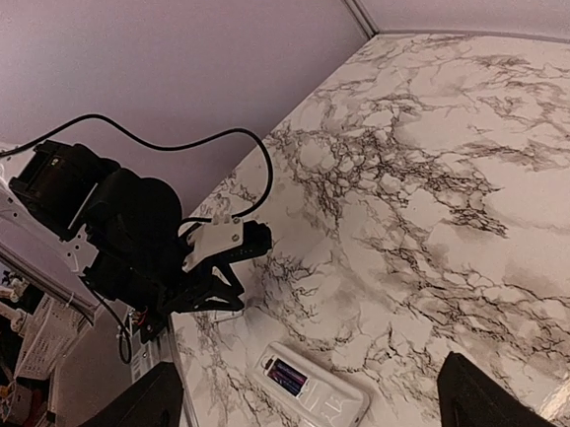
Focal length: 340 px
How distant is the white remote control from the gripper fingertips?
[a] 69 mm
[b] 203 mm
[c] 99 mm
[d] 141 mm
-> b
